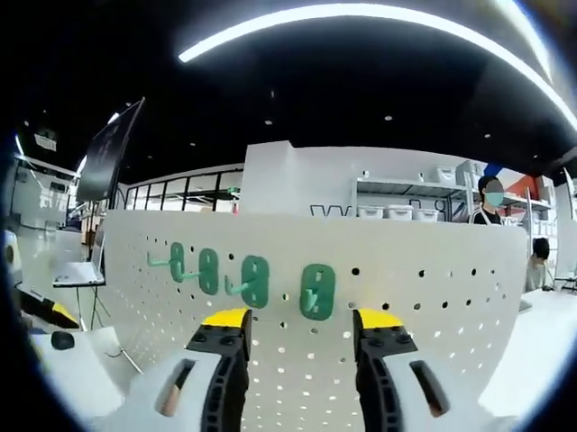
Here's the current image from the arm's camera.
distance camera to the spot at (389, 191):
2.22 metres.
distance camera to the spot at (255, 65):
1.54 metres.
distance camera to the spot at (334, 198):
2.60 metres.
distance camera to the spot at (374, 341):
0.07 metres.
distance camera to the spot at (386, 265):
0.12 metres.
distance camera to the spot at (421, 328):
0.11 metres.
